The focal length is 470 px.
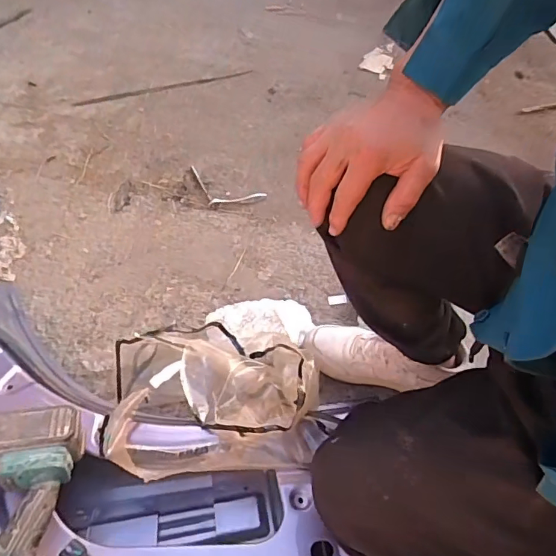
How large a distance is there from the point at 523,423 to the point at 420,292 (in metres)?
0.182

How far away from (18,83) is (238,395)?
124.8 centimetres

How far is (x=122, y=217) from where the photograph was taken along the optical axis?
1.132 meters

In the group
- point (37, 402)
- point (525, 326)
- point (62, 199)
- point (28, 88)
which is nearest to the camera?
point (525, 326)

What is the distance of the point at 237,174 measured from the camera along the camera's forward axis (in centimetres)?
120.9

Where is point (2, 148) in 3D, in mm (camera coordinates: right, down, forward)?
(-722, -339, 1259)

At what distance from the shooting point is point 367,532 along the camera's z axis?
50.6 centimetres

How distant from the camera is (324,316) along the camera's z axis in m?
0.957

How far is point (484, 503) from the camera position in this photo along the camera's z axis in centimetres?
45.8

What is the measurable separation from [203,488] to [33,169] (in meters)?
0.932

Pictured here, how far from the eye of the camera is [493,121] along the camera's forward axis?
130.1cm

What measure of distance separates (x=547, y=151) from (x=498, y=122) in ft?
0.520

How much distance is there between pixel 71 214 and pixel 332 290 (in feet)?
2.122

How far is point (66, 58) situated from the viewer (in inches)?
58.08

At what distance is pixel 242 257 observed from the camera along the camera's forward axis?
1055mm

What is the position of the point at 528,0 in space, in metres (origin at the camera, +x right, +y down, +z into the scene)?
(0.213, -0.236, 0.386)

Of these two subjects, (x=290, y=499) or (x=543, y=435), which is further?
(x=290, y=499)

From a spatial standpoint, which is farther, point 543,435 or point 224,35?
point 224,35

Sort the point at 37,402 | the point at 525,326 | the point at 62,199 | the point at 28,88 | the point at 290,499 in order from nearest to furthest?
the point at 525,326 < the point at 290,499 < the point at 37,402 < the point at 62,199 < the point at 28,88

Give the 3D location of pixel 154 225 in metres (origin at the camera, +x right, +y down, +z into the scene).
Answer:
(-0.291, -0.123, 1.114)

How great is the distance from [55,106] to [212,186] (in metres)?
0.555

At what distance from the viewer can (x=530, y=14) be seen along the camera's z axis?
15.77 inches

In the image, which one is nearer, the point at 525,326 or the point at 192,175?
the point at 525,326
